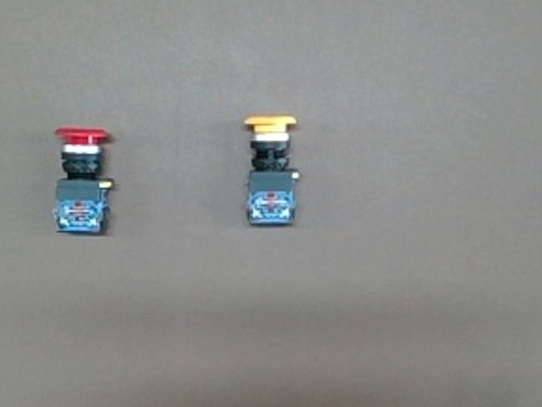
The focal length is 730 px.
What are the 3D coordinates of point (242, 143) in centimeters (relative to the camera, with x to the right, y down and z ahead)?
(-2.2, -4.5, 57.0)

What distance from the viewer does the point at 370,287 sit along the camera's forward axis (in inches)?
22.66

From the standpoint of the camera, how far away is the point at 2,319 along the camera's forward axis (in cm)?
57.0

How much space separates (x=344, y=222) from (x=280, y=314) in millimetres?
88

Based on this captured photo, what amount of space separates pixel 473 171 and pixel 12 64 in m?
0.365

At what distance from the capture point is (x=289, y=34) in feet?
1.865

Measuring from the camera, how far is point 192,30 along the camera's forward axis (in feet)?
1.859

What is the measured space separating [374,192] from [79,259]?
0.779 ft

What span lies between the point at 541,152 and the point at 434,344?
17.1cm

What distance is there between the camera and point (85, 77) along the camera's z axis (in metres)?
0.566

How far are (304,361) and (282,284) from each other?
65 millimetres

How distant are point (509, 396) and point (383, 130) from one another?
0.238 meters

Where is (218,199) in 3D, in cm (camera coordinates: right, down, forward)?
(-4.1, -0.2, 57.1)

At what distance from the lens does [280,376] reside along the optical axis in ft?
1.890

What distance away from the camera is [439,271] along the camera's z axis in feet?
1.891

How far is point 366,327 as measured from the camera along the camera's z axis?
576 mm

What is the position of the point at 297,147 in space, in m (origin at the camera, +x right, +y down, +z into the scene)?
(0.020, -0.042, 0.571)

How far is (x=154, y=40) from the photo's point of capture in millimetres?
566
